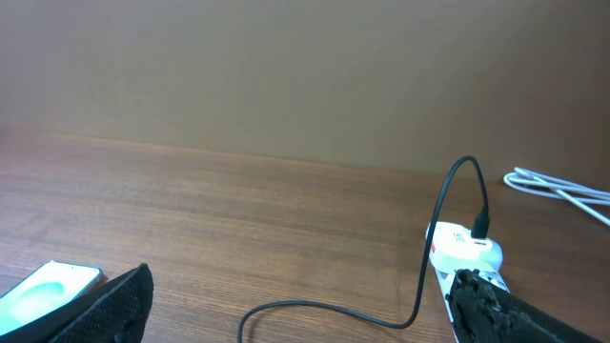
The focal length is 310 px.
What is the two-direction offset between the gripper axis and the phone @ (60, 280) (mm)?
Left by 250 mm, down by 163 mm
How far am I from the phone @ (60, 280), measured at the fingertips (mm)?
About 341 mm
